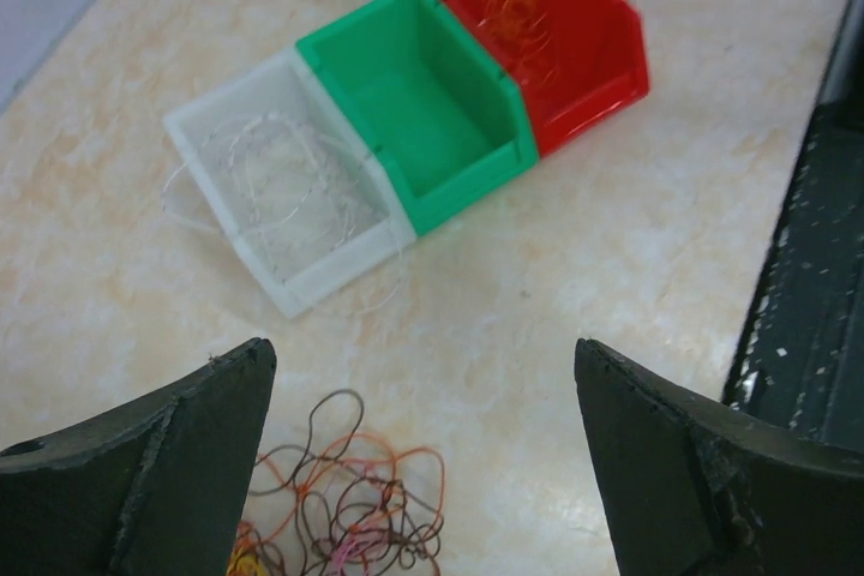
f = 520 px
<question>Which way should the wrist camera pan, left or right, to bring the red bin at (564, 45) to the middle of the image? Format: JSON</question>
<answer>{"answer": "right"}</answer>
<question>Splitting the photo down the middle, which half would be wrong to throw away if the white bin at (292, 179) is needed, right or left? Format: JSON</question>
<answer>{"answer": "left"}</answer>
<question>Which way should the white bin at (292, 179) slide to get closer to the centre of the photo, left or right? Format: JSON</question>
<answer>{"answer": "right"}</answer>
